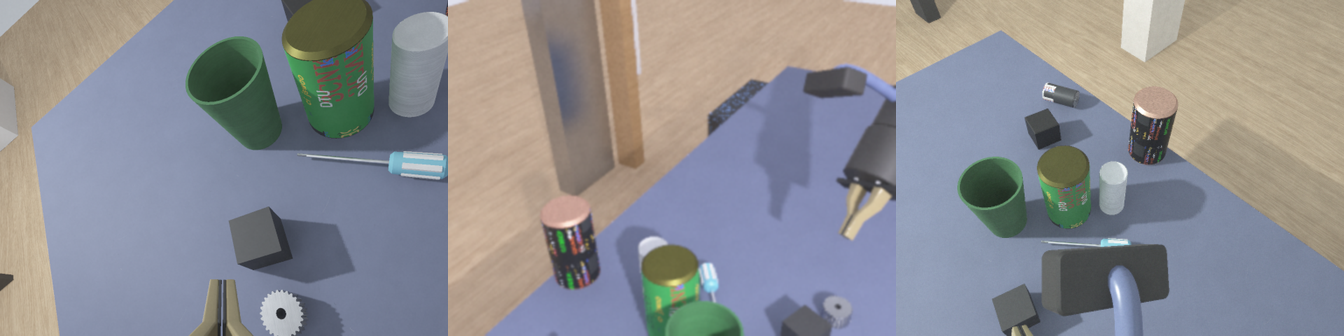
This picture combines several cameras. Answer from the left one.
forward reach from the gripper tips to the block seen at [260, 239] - 10cm
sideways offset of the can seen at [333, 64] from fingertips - 8cm to the right
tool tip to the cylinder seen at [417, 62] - 22cm
